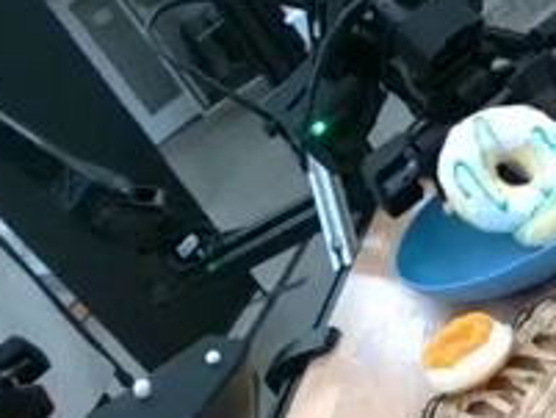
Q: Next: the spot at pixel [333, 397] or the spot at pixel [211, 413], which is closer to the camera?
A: the spot at pixel [211, 413]
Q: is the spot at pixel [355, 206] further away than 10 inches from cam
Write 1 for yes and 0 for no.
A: 1
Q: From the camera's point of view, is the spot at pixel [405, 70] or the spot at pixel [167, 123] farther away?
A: the spot at pixel [167, 123]
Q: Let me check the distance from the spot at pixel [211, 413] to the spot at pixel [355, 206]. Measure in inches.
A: 28.0 inches
